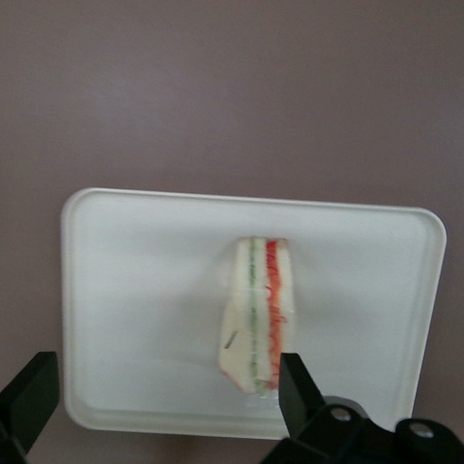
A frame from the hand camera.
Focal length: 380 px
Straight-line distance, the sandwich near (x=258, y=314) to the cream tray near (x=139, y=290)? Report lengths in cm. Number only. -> 12.8
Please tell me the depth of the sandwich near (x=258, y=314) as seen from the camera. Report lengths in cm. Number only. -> 32.8
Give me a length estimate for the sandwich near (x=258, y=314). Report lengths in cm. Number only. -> 14.2
